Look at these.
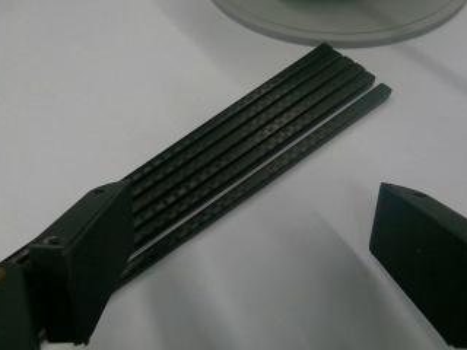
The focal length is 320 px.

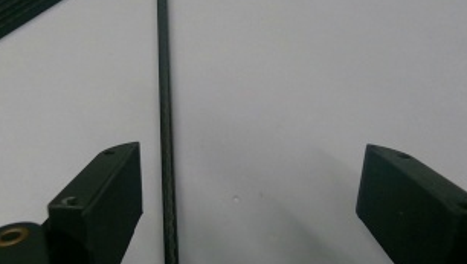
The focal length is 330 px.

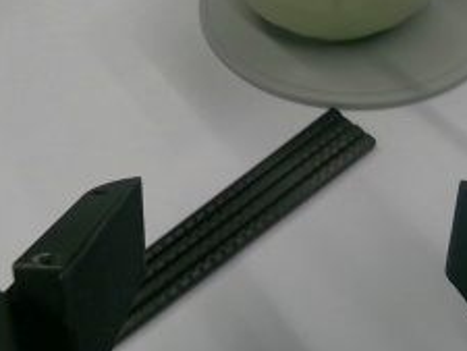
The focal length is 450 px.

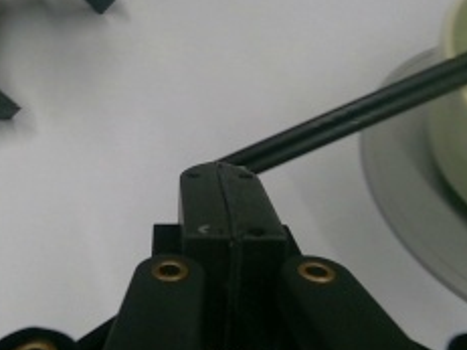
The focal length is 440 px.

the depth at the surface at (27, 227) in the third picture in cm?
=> 18.7 cm
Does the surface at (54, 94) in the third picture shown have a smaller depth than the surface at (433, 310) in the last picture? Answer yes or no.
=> No
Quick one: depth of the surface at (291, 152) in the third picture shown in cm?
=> 18.7 cm
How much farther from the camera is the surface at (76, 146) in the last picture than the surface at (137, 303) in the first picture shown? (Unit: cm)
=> 11.2 cm
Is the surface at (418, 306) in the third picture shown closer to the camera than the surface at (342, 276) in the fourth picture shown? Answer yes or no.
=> No
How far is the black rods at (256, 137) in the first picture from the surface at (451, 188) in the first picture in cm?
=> 7.7 cm
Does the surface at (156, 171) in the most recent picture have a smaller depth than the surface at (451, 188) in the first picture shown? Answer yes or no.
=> No
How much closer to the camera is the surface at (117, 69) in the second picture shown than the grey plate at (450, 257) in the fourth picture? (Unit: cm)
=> 2.9 cm
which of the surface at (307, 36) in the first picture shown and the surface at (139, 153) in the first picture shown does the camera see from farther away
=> The surface at (307, 36) in the first picture shown
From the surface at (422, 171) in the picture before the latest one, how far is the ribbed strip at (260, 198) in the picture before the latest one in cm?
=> 6.8 cm
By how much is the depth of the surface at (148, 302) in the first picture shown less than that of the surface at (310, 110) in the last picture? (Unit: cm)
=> 12.8 cm
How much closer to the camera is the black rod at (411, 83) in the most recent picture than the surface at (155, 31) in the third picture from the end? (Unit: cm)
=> 3.2 cm
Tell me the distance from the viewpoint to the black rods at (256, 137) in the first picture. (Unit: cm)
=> 13.2 cm
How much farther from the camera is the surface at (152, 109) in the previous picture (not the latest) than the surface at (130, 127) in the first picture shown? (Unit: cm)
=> 7.2 cm
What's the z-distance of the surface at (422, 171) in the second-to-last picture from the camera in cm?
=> 18.2 cm
